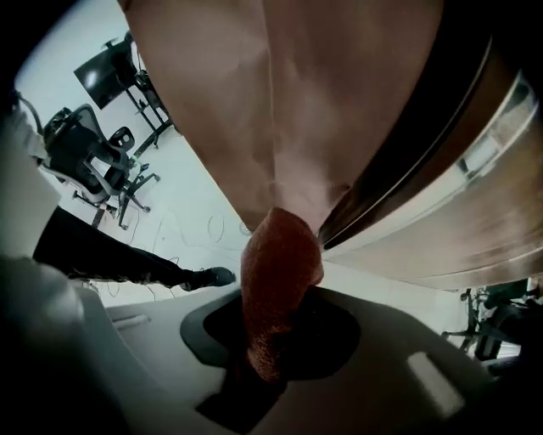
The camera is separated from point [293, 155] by 0.150 m.
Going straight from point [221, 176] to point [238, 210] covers 0.140 m.
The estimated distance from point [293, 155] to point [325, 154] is 0.041 m.
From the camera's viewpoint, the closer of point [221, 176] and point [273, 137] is point [273, 137].
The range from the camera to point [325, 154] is 0.126 m.
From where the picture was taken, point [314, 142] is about 0.119 m away.
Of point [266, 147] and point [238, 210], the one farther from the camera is point [238, 210].
